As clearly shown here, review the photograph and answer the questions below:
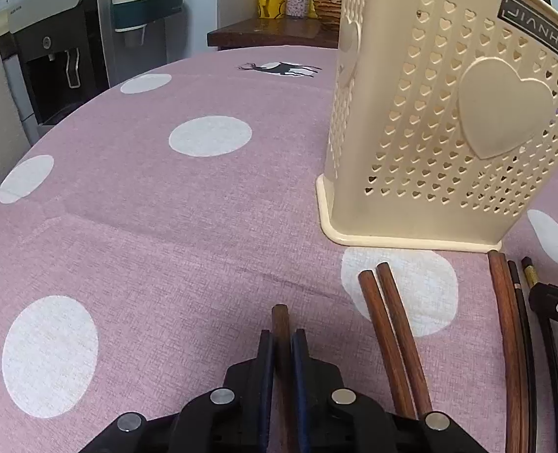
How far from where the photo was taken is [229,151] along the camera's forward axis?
0.222m

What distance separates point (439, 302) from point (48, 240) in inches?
9.46

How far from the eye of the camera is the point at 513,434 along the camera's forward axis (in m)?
0.086

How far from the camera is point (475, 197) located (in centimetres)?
13.6

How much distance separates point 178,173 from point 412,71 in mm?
163

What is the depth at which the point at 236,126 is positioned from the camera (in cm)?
25.1

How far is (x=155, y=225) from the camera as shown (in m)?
0.169

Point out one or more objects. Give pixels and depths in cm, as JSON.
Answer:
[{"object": "cream holder", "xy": [445, 129], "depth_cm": 10.8}, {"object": "brown chopstick", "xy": [280, 320], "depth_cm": 13.0}]

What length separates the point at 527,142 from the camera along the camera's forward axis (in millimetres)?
105

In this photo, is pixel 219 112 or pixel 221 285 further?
pixel 219 112

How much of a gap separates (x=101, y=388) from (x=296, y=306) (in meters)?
0.100

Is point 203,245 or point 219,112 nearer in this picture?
point 203,245

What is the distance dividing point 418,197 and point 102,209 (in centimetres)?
19.1

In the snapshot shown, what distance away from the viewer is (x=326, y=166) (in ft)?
0.599

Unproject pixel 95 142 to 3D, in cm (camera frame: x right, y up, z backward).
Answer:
(-16.9, 8.3, -23.7)

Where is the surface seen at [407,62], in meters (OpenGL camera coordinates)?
(0.045, 0.060, -0.089)

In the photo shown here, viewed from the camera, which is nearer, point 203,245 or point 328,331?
point 328,331

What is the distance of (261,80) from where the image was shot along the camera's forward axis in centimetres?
33.5
